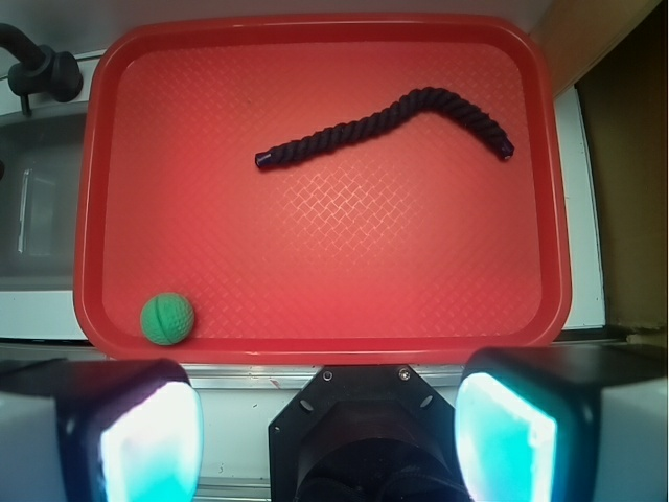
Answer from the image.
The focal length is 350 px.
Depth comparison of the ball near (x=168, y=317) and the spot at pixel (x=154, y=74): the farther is the spot at pixel (x=154, y=74).
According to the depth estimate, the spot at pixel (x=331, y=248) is 28.6 centimetres from the camera.
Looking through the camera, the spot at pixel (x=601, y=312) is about 28.6 centimetres away.
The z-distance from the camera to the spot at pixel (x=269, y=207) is 29.0 centimetres.
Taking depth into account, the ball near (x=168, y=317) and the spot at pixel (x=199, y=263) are 5.0 centimetres apart.
